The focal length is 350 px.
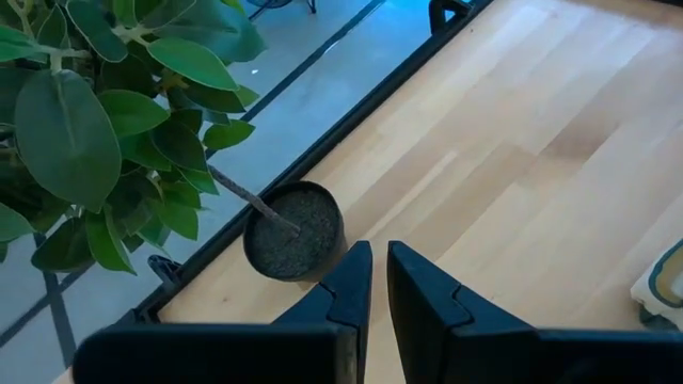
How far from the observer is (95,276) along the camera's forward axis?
67.99 inches

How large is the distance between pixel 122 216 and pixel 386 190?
14.05 inches

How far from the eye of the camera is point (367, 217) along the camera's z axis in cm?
48.0

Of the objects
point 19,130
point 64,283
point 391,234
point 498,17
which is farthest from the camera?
point 64,283

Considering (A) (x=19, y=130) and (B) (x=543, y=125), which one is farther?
(B) (x=543, y=125)

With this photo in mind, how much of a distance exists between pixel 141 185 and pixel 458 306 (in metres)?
0.176

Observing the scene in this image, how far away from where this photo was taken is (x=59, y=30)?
11.9 cm

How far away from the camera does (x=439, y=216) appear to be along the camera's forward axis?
0.450m

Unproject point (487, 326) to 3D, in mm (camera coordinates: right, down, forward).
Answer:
(24, 22, 57)

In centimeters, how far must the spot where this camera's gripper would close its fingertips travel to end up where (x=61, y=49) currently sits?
13.0

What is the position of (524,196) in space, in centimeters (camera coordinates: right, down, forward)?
(22.4, 0.2, 42.8)

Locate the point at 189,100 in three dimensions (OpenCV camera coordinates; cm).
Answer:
(-7.5, -4.6, 16.5)

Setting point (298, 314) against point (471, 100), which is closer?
point (298, 314)

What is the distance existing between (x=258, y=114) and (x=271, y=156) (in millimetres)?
330

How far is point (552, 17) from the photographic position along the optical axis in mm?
544

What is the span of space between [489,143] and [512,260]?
0.550 feet

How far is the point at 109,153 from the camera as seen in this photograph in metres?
0.105

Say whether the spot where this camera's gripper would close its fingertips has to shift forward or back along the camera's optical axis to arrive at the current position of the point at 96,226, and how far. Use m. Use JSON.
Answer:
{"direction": "forward", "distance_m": 0.065}

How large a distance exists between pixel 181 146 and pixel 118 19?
0.058 metres

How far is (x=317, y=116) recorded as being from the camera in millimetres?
1805

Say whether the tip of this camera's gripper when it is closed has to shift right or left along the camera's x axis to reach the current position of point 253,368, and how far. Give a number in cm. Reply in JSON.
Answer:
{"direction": "left", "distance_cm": 2.0}

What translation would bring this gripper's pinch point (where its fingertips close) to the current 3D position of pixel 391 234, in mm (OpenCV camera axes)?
(51, 32, 349)

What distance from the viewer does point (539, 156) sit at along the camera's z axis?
44.6 centimetres

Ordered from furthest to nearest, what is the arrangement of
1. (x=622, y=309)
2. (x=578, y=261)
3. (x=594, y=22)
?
(x=594, y=22) > (x=578, y=261) > (x=622, y=309)

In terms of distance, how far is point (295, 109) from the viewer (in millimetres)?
1881

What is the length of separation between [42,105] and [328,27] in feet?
7.442

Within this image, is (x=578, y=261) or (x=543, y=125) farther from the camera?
(x=543, y=125)
